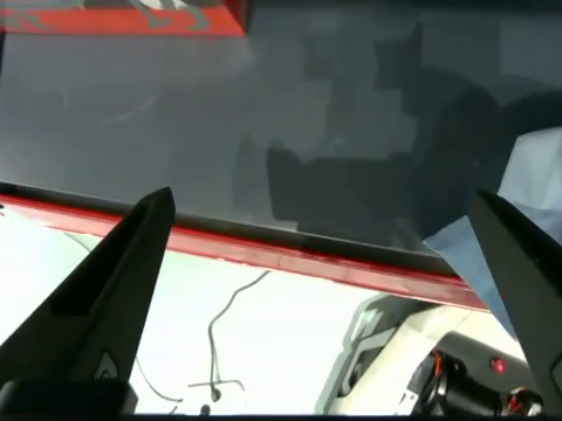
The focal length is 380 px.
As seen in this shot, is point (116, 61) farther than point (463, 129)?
Yes

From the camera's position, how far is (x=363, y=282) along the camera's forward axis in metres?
0.211

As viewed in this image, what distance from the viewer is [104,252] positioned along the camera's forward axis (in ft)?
0.323

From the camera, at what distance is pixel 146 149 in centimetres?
23.1

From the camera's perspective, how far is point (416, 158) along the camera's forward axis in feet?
0.662

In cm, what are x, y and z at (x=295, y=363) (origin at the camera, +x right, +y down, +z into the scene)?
(4.1, 43.8, 108.9)

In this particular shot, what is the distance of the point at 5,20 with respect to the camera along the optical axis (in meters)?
0.231

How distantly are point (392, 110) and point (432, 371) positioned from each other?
0.818 metres

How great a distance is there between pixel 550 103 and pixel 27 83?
0.989ft

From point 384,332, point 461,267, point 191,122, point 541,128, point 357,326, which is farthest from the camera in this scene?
point 357,326

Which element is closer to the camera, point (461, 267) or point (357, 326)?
point (461, 267)

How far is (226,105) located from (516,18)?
6.27 inches

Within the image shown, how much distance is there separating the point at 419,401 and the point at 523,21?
876 millimetres

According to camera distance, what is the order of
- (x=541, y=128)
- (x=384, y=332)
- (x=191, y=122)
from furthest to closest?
(x=384, y=332), (x=191, y=122), (x=541, y=128)

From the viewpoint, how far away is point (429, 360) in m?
0.849

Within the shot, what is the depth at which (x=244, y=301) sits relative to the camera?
43.62 inches

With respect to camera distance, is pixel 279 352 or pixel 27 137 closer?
pixel 27 137

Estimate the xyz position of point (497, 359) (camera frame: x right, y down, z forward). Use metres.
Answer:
(0.465, 0.322, 0.806)

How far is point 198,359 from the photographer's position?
45.56 inches

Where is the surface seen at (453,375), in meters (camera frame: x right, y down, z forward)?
(0.386, 0.371, 0.839)

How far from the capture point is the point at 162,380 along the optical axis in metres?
1.194

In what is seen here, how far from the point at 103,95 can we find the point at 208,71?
2.67 inches

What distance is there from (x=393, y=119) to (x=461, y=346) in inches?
30.97
